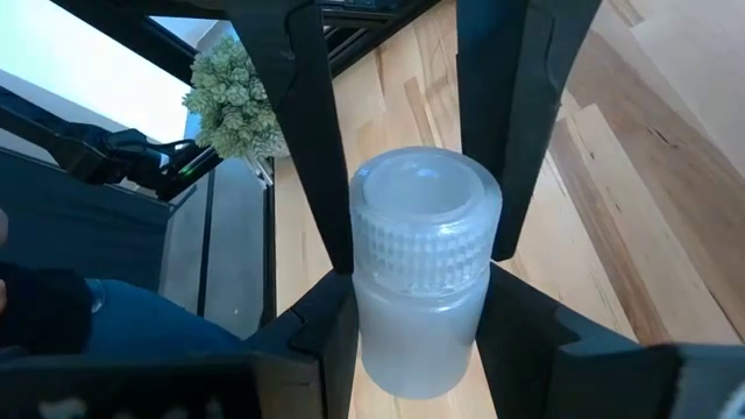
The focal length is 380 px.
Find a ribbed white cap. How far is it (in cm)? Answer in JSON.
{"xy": [425, 207], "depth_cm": 7.6}
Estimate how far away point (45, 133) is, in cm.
55.7
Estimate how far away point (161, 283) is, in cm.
234.1
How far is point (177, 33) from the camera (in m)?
0.43
